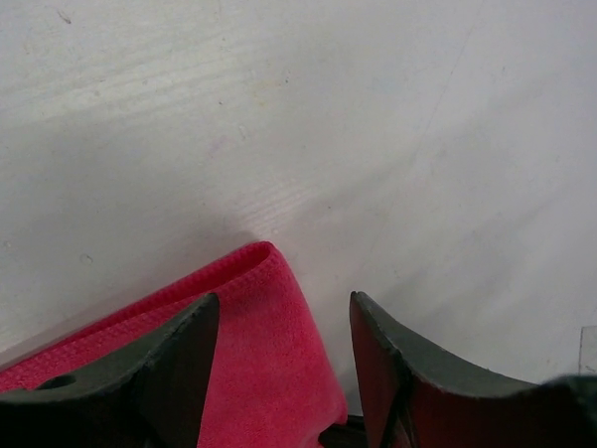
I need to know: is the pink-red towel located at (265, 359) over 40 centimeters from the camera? No.
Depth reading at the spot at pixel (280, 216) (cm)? 20.3 centimeters.
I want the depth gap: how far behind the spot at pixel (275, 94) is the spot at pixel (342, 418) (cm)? 4.1 centimeters.
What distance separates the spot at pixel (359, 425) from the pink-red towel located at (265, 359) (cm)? 8.1 centimeters.
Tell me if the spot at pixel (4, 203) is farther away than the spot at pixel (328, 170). No.
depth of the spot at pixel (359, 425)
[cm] 22.8 centimeters.
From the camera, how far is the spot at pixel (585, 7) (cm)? 28.4 centimeters.
